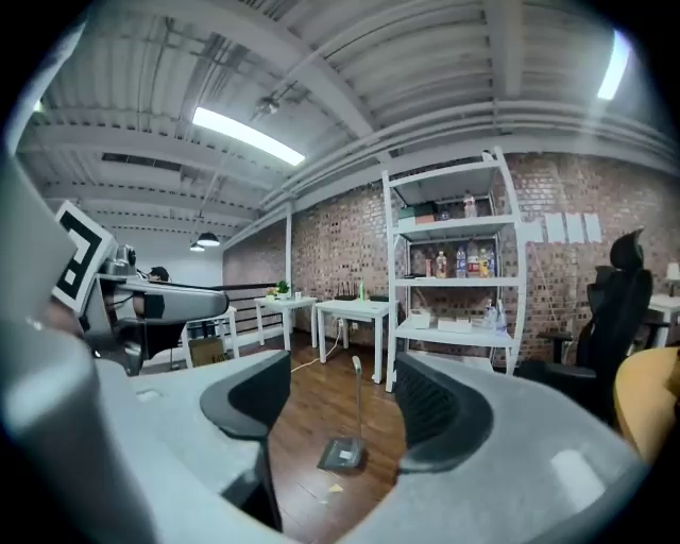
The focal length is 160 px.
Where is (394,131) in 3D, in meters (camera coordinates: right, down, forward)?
(0.534, -1.491, 1.282)

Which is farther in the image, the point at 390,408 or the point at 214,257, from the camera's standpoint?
the point at 214,257

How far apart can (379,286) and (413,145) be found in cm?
190.9

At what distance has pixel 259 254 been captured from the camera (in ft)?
12.52

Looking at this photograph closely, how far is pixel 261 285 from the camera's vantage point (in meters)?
2.56

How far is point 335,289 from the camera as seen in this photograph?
7.862ft

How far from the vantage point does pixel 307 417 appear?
0.97m

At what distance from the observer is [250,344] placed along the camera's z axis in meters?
2.23

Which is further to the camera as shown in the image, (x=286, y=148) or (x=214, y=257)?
(x=214, y=257)

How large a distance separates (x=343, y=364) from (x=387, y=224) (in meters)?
1.62

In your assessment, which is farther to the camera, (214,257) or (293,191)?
(214,257)

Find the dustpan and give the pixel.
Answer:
(343, 454)

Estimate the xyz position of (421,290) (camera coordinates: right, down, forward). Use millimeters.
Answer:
(878, 175, 1686)

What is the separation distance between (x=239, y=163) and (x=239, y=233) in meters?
2.93

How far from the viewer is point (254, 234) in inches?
159.74

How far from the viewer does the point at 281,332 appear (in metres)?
2.81

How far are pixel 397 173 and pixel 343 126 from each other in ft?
3.04

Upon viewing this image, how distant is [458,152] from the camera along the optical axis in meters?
1.32
